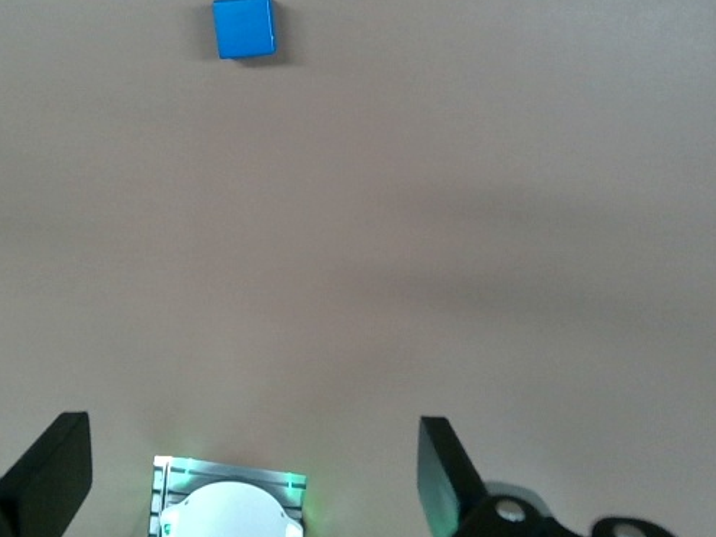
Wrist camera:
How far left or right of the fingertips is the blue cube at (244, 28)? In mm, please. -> left 33 millimetres
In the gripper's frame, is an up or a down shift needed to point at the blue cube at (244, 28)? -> up
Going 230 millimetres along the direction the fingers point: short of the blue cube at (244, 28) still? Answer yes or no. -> yes
